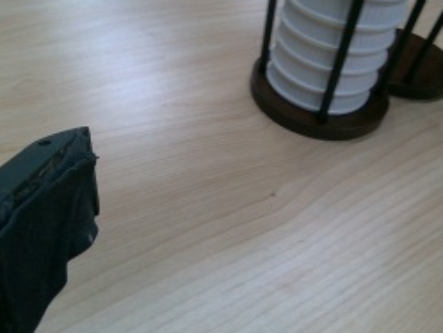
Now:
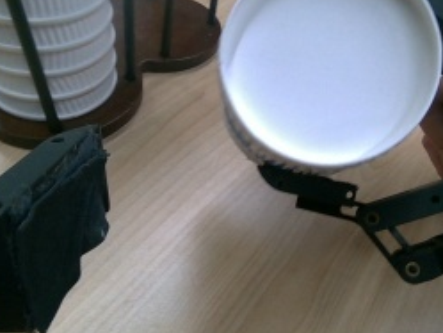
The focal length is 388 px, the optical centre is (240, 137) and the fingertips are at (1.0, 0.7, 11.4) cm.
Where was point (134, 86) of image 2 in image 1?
[382, 101]
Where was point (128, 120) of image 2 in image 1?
[374, 129]
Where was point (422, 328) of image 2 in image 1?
out of view
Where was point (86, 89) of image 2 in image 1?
[354, 93]
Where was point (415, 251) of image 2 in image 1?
out of view
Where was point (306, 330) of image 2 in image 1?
out of view
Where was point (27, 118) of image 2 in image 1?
[299, 106]
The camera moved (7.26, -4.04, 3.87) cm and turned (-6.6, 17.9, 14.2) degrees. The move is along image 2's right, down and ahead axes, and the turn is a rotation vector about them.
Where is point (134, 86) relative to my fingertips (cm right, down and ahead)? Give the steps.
Match in image 1: (382, 101)
Lens distortion: small
Without the rotation = (382, 101) rotated by (6.6, -17.9, -14.2) degrees = (240, 41)
Disparity in x = 240 - 134 = 106 px
Pixels from centre = 240 - 240 = 0 px
Depth = (focal length * move right - pixels from centre * move ahead) / disparity = (388 * 7.26 - 0 * 3.87) / 106 = (2816.88 - 0) / 106 = 2816.88 / 106 = 26.6 cm
Right of the camera = (x - centre x) * depth / focal length = (134 - 240) * 26.6 / 388 = -7.3 cm
Down from the camera = (y - centre y) * depth / focal length = (86 - 137) * 26.6 / 388 = -3.5 cm
Offset = (right, down, depth) - fingertips = (-7.3, -3.5, 26.6) - (1.0, 0.7, 11.4) = (-8.3, -4.2, 15.2) cm
Is that point where the fingertips would close? no
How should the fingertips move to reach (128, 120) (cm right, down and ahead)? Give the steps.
Match in image 1: (374, 129)
Lens distortion: small
Without the rotation = (374, 129) rotated by (6.6, -17.9, -14.2) degrees = (239, 69)
Disparity in x = 239 - 128 = 111 px
Pixels from centre = 239 - 240 = -1 px
Depth = (focal length * move right - pixels from centre * move ahead) / disparity = (388 * 7.26 - (-1) * 3.87) / 111 = (2816.88 - (-3.87)) / 111 = 2820.75 / 111 = 25.4 cm
Right of the camera = (x - centre x) * depth / focal length = (128 - 240) * 25.4 / 388 = -7.3 cm
Down from the camera = (y - centre y) * depth / focal length = (120 - 137) * 25.4 / 388 = -1.1 cm
Offset = (right, down, depth) - fingertips = (-7.3, -1.1, 25.4) - (1.0, 0.7, 11.4) = (-8.3, -1.8, 14.0) cm
Is that point where the fingertips would close? no
